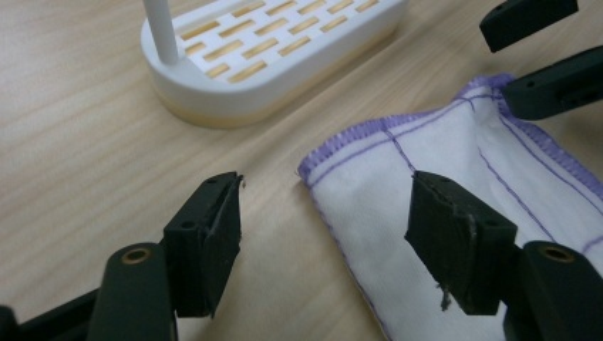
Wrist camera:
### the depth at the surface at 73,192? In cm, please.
Approximately 11.7 centimeters.

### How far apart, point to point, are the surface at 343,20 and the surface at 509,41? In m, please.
Approximately 0.094 meters.

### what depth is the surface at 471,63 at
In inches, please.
Approximately 7.6 inches.

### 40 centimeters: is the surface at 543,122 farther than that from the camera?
No.

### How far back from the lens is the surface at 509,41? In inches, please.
Approximately 6.8 inches.

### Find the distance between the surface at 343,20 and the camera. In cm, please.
Approximately 17.2 centimeters.

